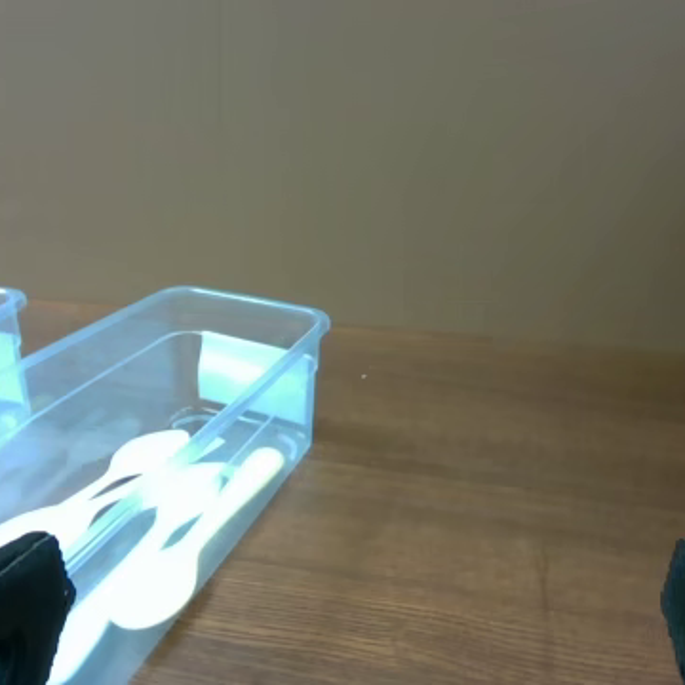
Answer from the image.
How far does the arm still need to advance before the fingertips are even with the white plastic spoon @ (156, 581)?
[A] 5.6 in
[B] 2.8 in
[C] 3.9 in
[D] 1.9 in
A
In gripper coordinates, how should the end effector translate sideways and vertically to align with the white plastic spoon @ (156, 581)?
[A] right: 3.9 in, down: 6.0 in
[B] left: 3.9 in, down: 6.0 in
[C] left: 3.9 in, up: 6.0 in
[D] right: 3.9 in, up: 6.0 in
B
